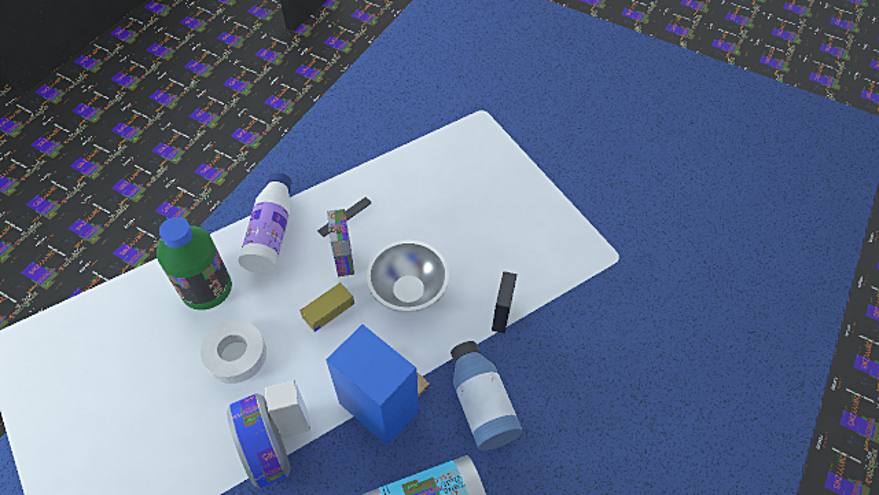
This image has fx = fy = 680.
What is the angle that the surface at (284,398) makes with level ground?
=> 1 deg
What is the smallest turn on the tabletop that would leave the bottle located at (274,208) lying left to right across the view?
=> 85 deg
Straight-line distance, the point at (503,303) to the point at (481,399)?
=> 10.5 cm
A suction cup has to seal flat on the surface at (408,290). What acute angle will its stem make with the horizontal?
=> 90 deg
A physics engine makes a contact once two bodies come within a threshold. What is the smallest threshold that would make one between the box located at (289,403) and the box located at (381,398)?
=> 3.4 cm
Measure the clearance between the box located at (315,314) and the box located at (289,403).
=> 8.9 cm
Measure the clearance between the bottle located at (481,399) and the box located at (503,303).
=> 3.4 cm
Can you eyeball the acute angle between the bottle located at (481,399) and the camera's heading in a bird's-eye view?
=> 20 deg
